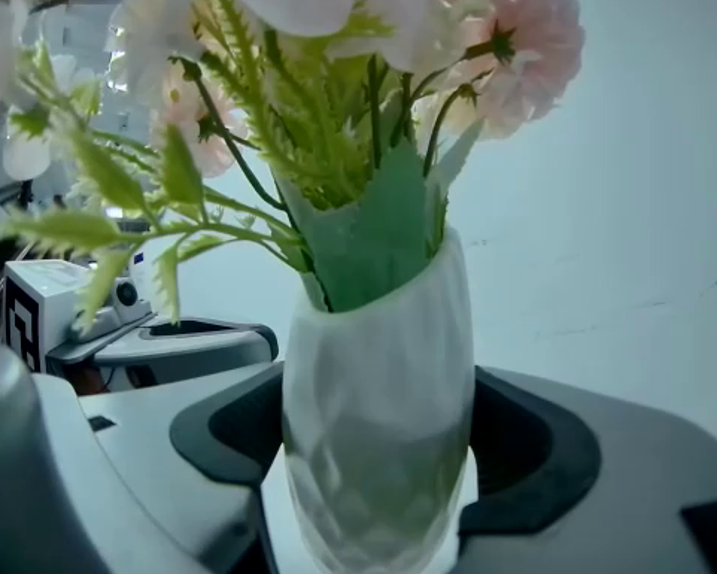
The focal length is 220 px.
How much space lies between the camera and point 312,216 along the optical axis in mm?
62

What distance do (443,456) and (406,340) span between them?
1.68 inches

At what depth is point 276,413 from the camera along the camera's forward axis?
0.242 feet

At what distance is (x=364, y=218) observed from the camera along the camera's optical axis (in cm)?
6.1

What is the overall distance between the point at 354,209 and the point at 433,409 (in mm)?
61

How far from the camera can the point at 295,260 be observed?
0.07 meters

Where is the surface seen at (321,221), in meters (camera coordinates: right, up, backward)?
(-0.011, 0.018, -0.062)

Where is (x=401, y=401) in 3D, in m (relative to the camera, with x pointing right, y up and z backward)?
(0.011, -0.031, -0.057)

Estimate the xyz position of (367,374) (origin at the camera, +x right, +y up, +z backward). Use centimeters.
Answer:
(0.2, -2.2, -5.6)

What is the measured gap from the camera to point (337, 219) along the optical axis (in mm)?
61

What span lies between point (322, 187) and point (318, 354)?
0.05 m

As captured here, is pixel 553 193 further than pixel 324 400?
Yes

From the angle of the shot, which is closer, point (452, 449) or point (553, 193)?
point (452, 449)

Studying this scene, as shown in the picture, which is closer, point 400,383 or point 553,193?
point 400,383

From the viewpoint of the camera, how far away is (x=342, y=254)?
64 millimetres

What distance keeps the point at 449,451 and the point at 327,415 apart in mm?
40

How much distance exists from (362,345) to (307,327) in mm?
18

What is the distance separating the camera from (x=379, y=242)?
0.06m

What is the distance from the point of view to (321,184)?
2.35 inches

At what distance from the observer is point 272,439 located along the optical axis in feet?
0.24

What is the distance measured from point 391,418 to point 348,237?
0.05 meters
